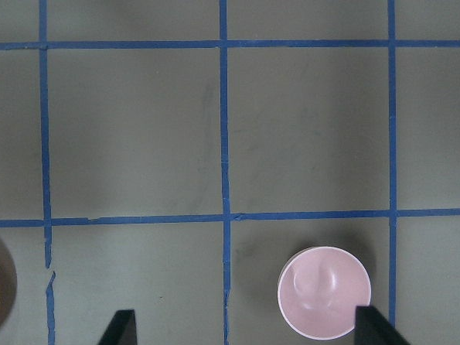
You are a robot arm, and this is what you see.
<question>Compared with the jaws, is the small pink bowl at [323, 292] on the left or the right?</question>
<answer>right</answer>
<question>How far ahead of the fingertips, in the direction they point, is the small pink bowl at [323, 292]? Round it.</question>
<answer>Estimated 0.33 metres.</answer>
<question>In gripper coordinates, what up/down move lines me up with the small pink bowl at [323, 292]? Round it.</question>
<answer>You'd move 0.13 metres down.</answer>
